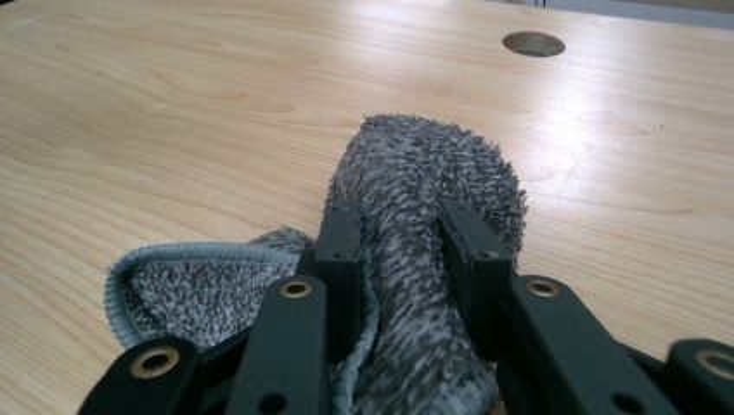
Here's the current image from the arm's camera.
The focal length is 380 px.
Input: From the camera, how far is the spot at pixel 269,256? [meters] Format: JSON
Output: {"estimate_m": 0.123}
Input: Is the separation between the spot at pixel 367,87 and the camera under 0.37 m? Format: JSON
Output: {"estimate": true}
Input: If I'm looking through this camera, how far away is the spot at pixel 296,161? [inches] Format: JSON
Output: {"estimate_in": 8.6}
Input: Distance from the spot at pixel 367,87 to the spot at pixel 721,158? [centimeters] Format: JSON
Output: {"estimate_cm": 21.6}
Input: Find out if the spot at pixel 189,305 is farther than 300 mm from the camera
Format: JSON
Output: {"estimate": false}
